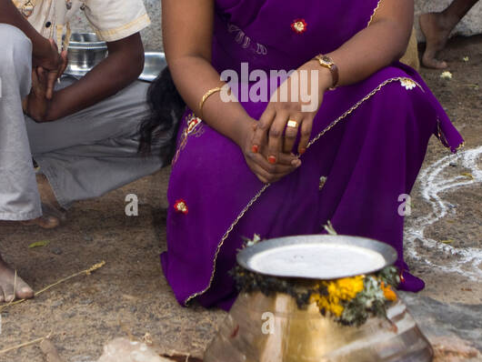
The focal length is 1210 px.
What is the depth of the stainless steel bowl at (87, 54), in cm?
468.8
